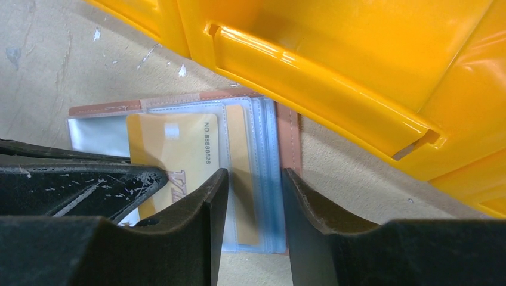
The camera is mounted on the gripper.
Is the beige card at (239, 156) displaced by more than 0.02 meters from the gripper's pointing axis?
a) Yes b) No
b
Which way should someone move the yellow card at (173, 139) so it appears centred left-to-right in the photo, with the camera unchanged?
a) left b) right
b
